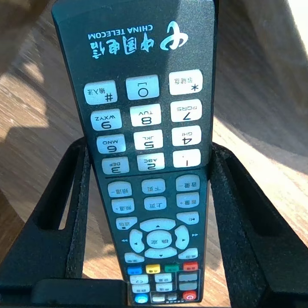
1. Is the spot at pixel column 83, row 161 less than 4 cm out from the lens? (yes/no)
No
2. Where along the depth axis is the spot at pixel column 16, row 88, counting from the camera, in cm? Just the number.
15.7
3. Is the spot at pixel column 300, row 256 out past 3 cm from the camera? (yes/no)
Yes
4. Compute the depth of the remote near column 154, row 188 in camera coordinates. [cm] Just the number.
11.9
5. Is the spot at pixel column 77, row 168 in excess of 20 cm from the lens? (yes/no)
No
